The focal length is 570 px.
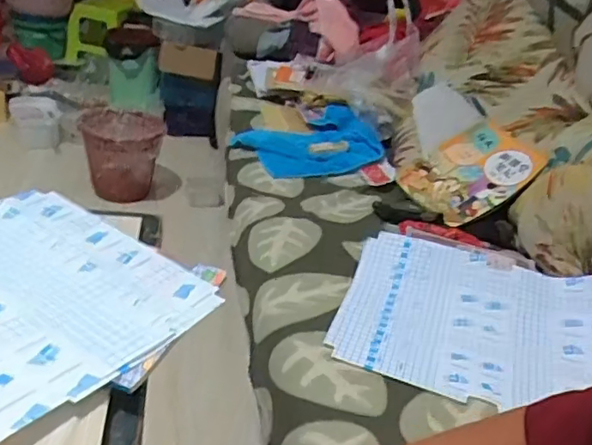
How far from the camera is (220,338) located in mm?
1280

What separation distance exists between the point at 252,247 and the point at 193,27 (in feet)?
4.857

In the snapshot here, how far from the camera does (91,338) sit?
49.4cm

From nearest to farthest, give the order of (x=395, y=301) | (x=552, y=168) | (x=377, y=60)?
(x=395, y=301)
(x=552, y=168)
(x=377, y=60)

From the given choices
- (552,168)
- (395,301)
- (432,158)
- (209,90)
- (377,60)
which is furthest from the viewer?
(209,90)

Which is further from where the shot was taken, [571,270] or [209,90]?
[209,90]

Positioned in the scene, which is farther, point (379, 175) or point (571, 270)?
point (379, 175)

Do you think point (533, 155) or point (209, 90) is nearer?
point (533, 155)

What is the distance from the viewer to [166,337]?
50.8cm

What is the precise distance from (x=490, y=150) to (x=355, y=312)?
57.4 centimetres

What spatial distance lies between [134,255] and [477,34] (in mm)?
1192

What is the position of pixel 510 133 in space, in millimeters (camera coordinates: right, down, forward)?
(469, -195, 1260)

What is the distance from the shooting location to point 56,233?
0.616 m

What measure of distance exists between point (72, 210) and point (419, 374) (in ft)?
1.564

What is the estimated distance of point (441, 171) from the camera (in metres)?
1.196

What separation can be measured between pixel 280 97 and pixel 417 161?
513mm

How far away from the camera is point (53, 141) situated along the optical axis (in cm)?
213.0

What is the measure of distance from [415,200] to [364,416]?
2.023 feet

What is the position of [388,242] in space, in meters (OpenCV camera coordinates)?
(0.154, 0.034, 0.959)

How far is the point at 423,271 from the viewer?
3.001ft

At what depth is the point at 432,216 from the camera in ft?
3.647

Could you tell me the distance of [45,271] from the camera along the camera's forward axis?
0.555 meters

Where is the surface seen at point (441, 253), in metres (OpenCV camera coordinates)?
(0.235, 0.051, 0.927)
